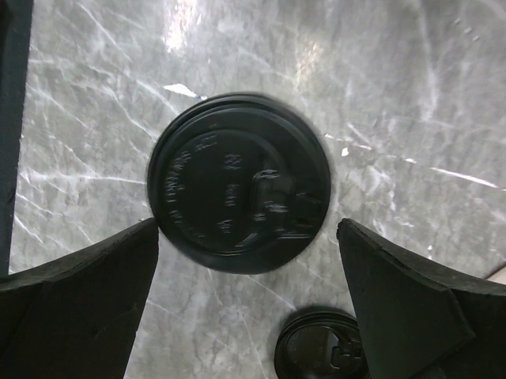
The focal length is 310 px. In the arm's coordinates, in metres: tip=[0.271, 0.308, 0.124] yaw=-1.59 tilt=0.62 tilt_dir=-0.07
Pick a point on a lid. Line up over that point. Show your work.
Lid: at (239, 184)
Spot straight below the gripper: (247, 226)
Error right in the image ≈ -0.003 m
Error up in the image ≈ 0.021 m
Image right, in the arm's axes = (cos(yaw), sin(yaw)) = (cos(-1.59), sin(-1.59)) = (-0.019, -1.000)
Image up, in the arm's axes = (-sin(yaw), cos(yaw)) = (1.000, -0.019)
Move = error right × image right + error up × image up = -0.003 × (-0.019, -1.000) + 0.021 × (1.000, -0.019) = (0.021, 0.003) m
Target = tip + move = (0.271, 0.308) + (0.021, 0.003) = (0.292, 0.311) m
Distance to move = √(0.021² + 0.003²) = 0.021 m
Lined up to begin with (within 0.02 m)? 0.021 ≥ 0.02, so no
